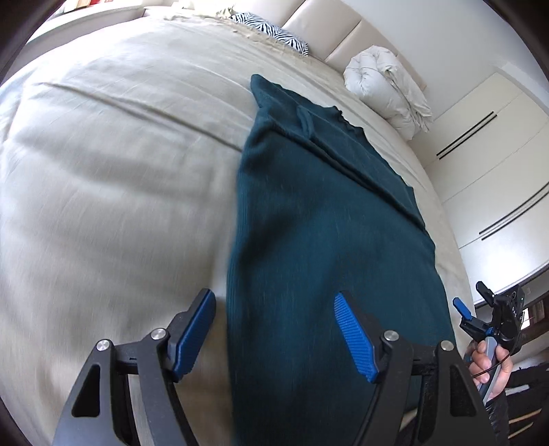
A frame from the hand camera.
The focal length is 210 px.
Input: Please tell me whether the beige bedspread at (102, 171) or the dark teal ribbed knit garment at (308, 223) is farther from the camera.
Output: the dark teal ribbed knit garment
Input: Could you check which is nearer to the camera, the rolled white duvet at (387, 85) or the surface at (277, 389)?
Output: the surface at (277, 389)
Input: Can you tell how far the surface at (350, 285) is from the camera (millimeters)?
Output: about 176 mm
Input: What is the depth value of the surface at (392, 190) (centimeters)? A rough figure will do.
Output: about 35 cm
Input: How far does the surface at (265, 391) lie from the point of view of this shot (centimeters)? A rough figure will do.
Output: about 10 cm
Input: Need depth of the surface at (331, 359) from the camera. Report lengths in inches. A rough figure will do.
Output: about 5 in
